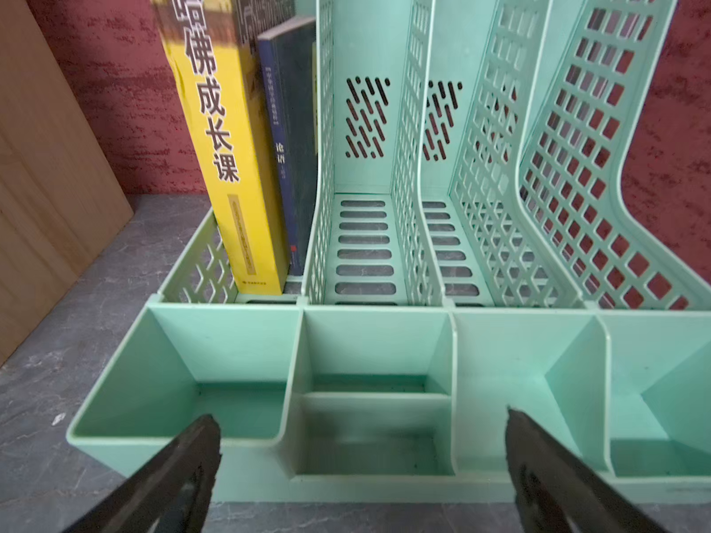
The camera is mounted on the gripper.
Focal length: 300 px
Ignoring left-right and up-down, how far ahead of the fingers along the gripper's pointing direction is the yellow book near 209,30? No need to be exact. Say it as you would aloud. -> twelve centimetres
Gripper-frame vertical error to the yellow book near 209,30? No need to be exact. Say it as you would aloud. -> up by twelve centimetres
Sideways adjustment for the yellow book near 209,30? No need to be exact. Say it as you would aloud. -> left by eight centimetres
